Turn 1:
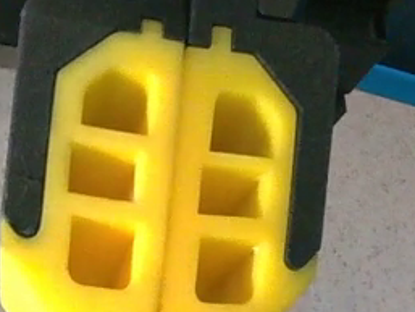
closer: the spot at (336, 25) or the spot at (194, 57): spot at (194, 57)
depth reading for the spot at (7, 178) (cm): 9.0
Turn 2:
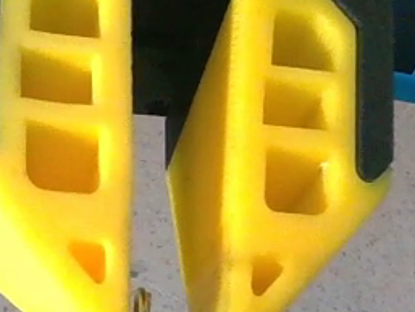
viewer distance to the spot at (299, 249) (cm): 9.4
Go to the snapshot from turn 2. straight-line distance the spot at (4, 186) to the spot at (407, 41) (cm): 73.5
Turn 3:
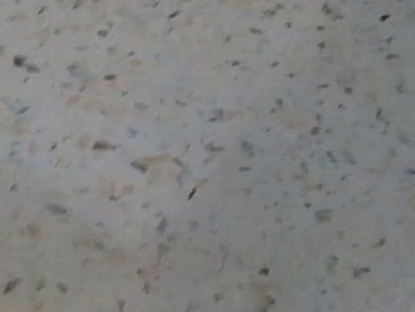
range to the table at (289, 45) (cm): 15.8
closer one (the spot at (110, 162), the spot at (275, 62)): spot at (110, 162)
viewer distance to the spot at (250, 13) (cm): 16.1
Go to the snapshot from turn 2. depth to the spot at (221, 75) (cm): 10.6
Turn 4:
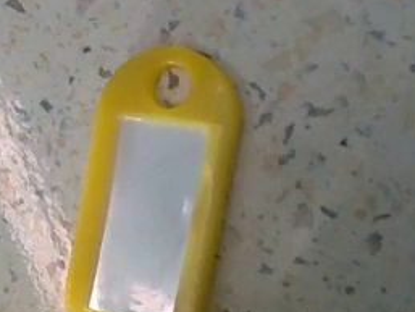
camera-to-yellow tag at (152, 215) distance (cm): 9.6
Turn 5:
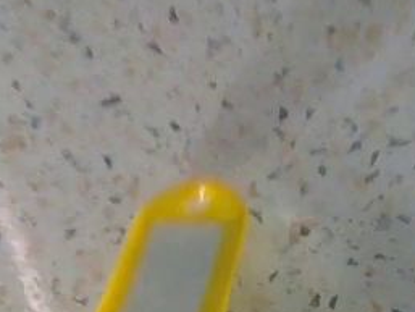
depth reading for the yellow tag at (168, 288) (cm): 11.1
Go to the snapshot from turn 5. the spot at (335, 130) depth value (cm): 12.4
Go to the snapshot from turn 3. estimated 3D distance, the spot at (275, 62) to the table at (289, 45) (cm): 0.7
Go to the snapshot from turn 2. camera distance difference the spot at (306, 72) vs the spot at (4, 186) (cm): 2.0
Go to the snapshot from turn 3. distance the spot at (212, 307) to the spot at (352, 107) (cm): 6.2
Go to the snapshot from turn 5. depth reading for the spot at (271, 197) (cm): 12.4
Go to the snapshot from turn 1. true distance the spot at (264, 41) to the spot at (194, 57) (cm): 1.2
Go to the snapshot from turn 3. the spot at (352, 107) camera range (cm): 15.3
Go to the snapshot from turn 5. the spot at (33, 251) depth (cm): 13.2
